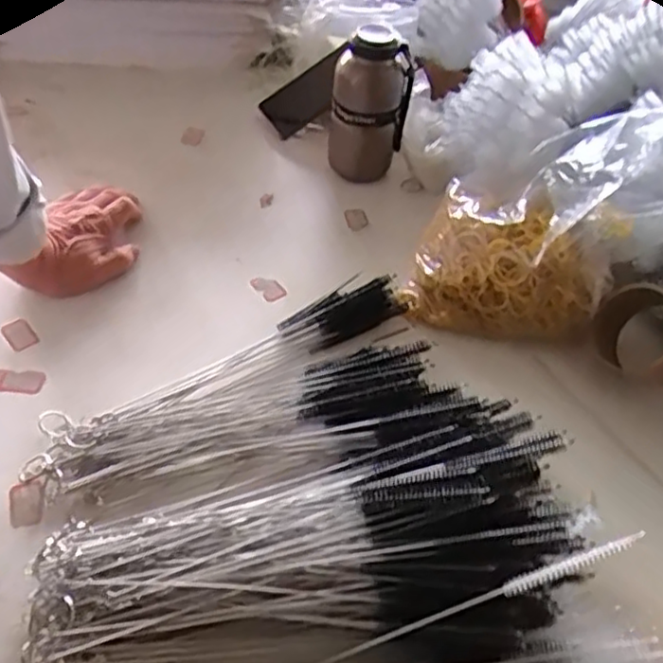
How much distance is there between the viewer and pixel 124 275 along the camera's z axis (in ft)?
2.258

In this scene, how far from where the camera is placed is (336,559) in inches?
17.82

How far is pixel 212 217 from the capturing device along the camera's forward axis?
935mm

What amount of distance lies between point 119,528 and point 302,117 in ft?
1.887

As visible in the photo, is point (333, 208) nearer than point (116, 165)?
Yes

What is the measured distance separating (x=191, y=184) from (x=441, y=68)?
36.4 centimetres

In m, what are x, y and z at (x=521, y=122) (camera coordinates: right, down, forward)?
(0.194, -0.214, 0.722)

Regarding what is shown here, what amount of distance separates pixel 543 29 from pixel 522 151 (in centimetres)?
55.4

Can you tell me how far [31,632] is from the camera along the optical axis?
44.2cm

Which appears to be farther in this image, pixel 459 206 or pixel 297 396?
pixel 459 206

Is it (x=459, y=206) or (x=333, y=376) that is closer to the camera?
(x=333, y=376)

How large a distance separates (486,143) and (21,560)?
596mm

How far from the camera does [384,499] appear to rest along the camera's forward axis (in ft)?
1.534

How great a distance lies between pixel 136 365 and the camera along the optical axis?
639 millimetres

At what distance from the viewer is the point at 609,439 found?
2.022ft

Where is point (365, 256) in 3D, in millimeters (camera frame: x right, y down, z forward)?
(41, -92, 863)

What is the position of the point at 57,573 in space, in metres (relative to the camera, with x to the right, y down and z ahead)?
(-0.179, 0.158, 0.459)

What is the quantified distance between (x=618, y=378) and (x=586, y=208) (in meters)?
0.157

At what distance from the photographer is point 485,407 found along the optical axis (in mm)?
556

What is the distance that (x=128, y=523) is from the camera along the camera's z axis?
50.4cm

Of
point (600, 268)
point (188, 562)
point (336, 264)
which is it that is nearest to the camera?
point (188, 562)

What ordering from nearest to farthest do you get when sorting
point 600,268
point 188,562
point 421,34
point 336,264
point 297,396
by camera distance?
point 188,562, point 297,396, point 600,268, point 336,264, point 421,34

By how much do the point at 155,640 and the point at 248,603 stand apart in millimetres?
60
